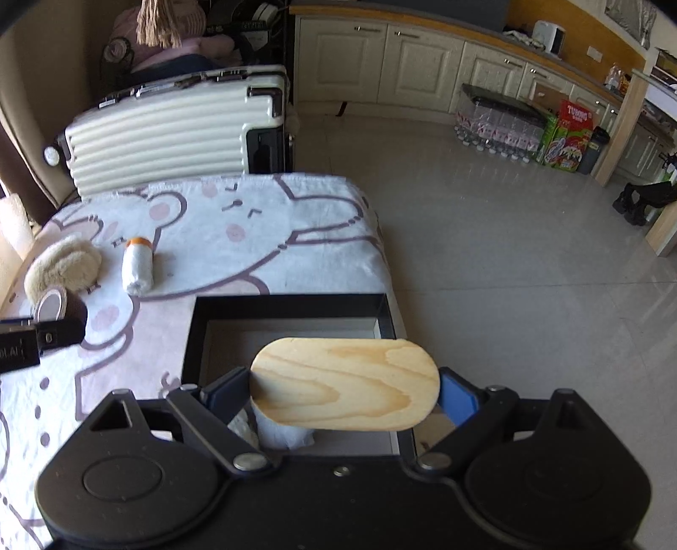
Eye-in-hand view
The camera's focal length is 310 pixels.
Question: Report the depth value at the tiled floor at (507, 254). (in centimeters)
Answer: 75 centimeters

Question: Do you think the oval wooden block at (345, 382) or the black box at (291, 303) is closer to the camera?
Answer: the oval wooden block

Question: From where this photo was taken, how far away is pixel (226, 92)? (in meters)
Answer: 0.42 meters

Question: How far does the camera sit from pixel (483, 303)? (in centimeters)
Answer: 64 centimeters

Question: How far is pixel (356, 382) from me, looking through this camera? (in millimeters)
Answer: 124 millimeters

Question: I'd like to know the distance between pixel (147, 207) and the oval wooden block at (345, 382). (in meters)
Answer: 0.55 meters

